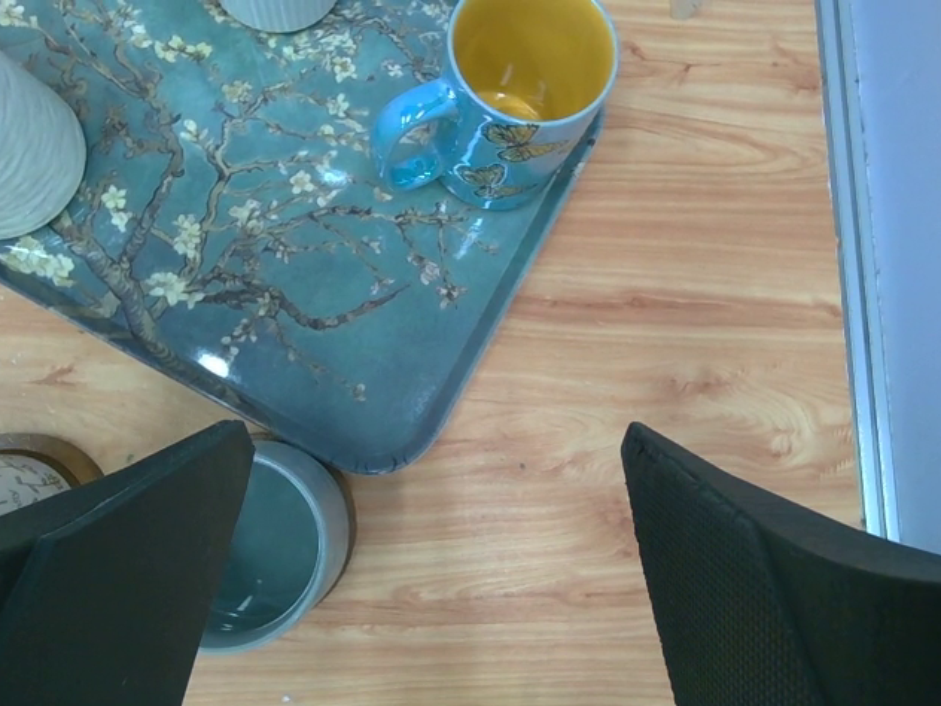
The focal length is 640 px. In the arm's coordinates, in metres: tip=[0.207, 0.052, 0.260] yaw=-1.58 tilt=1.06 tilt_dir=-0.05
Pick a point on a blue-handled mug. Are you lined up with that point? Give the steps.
Blue-handled mug: at (521, 90)
Going straight down, the gripper lands at: (414, 461)
Gap right in the image: about 0.061 m
Gap up in the image: about 0.218 m
Image right, in the arm's axes = (cos(yaw), sin(yaw)) = (cos(-1.58), sin(-1.58)) = (-0.009, -1.000)
Image up, in the arm's axes = (-sin(yaw), cos(yaw)) = (1.000, -0.009)
Move = gap right * image right + gap up * image up = 0.061 * (-0.009, -1.000) + 0.218 * (1.000, -0.009) = (0.217, -0.063) m
Goal = tip + move = (0.207, 0.052) + (0.217, -0.063) = (0.424, -0.011) m
Length of the move = sqrt(0.217^2 + (-0.063)^2) = 0.226 m
Lined up (within 0.02 m)? 0.226 >= 0.02, so no
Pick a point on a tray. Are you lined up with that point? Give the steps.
Tray: at (322, 298)
Going straight down, the gripper lands at: (414, 461)
Gap right in the image: about -0.058 m
Gap up in the image: about 0.098 m
Image right, in the arm's axes = (cos(yaw), sin(yaw)) = (cos(-1.58), sin(-1.58)) = (-0.009, -1.000)
Image up, in the arm's axes = (-sin(yaw), cos(yaw)) = (1.000, -0.009)
Move = gap right * image right + gap up * image up = -0.058 * (-0.009, -1.000) + 0.098 * (1.000, -0.009) = (0.099, 0.057) m
Goal = tip + move = (0.207, 0.052) + (0.099, 0.057) = (0.306, 0.109) m
Length of the move = sqrt(0.099^2 + 0.057^2) = 0.114 m
Lined up (within 0.02 m)? 0.114 >= 0.02, so no
